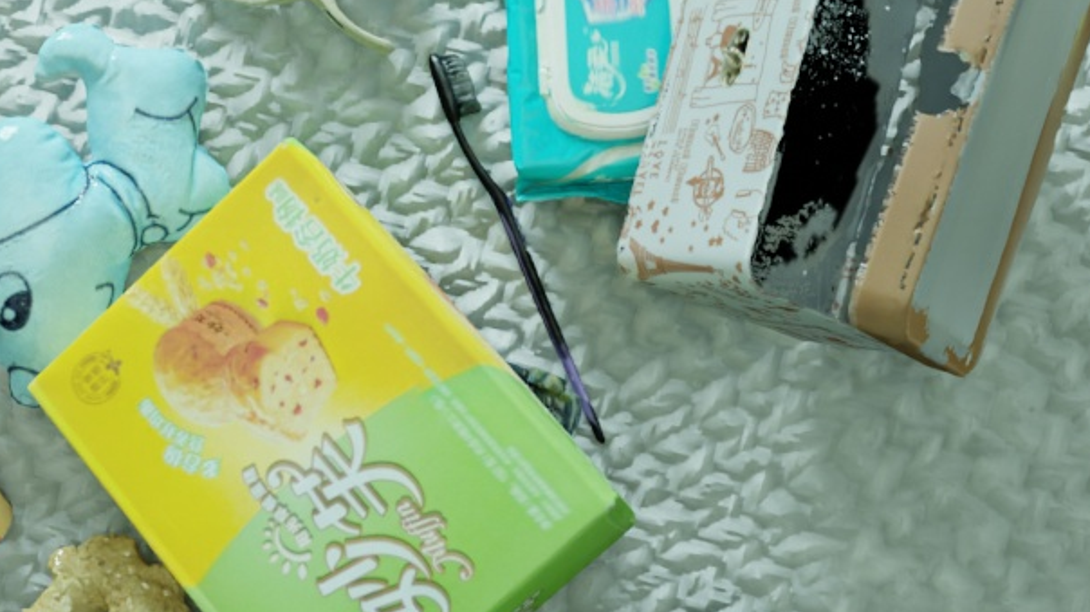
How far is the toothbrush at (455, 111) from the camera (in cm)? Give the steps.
Edges: (447, 51), (597, 443)
Physical size parallel to the image plane ~ 18.5 cm
Size in pixels = sqrt((597 - 447)**2 + (443 - 51)**2) = 420 px
Focal length ~ 1660 px
Depth = focal length * physical size / size in pixels = 1660 * 18.5 / 420 = 73.1 cm
